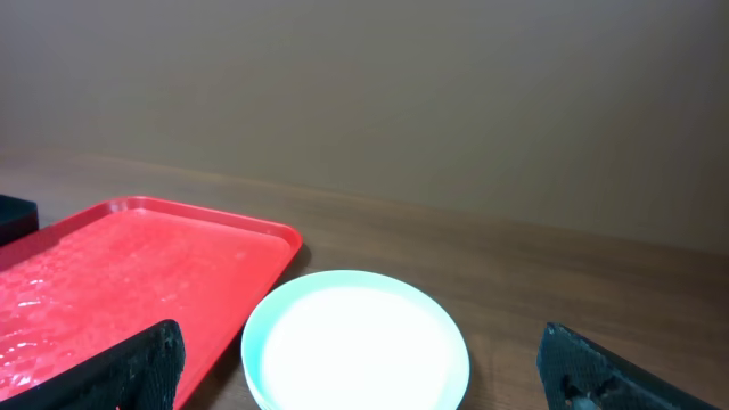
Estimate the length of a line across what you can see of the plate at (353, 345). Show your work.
True size ≈ 18.8 cm
Edges: (242, 339), (463, 339)
Size in pixels = 463 - 242 = 221 px
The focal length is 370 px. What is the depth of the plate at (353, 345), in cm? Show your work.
Distance = focal length × true size / size in pixels = 370 × 18.8 / 221 = 31.5 cm
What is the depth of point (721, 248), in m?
0.554
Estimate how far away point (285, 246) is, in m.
0.469
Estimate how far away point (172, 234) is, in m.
0.473
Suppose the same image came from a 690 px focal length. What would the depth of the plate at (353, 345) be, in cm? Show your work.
Distance = focal length × true size / size in pixels = 690 × 18.8 / 221 = 58.7 cm
